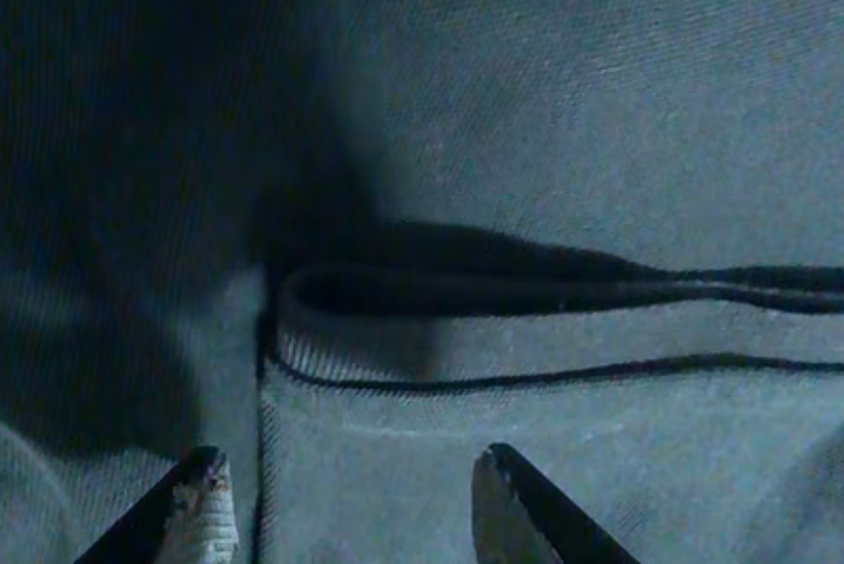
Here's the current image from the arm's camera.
Calculate the gripper-frame translation, excluding approach, that aligns the gripper with the black fabric at (83, 91). [inches]
left: 1.4 / up: 1.9
How deep is the black fabric at (83, 91) relative to the fingertips, in the gripper's pointing direction (inches)?
0.9
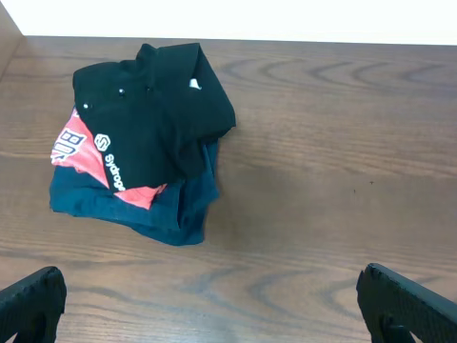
How deep is the black fabric at (160, 117) relative to the fingertips, in the gripper's pointing direction (inches)?
13.9
